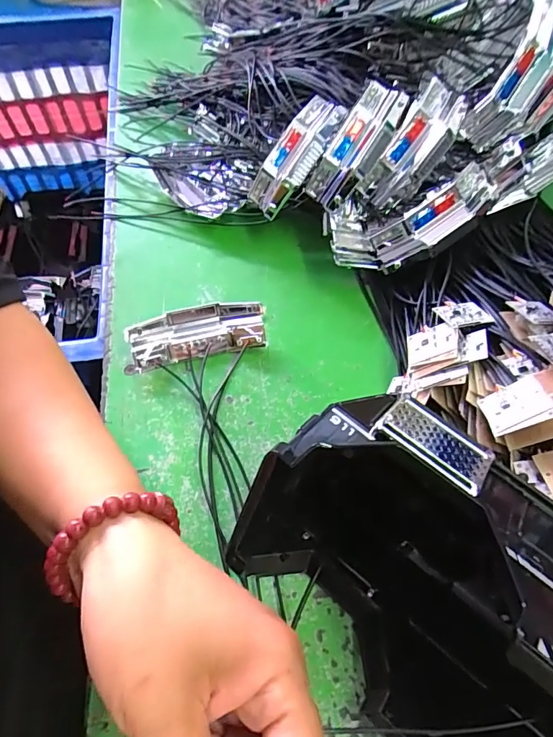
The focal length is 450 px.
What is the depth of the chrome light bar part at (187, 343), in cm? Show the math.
Opposite edges: (125, 340), (264, 310)
True span ~ 10.5 cm
Span in the image = sqrt((264 - 125)**2 + (340 - 310)**2) = 142 px
Depth = focal length * true span / span in the image = 450 * 10.5 / 142 = 33.3 cm
